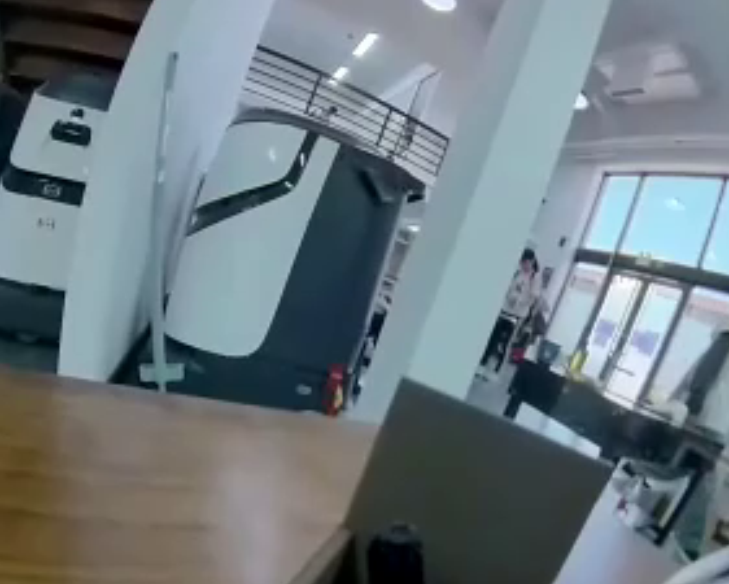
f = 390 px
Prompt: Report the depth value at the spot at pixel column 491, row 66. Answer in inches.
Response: 43.0 in

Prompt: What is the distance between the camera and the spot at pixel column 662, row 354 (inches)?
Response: 205.3 in

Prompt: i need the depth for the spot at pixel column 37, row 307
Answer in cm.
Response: 136.0 cm

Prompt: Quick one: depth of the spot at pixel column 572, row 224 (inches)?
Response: 286.2 in

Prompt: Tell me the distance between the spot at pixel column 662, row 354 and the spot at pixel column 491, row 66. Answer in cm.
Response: 615.5 cm

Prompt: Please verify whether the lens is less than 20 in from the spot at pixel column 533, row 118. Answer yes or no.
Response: no

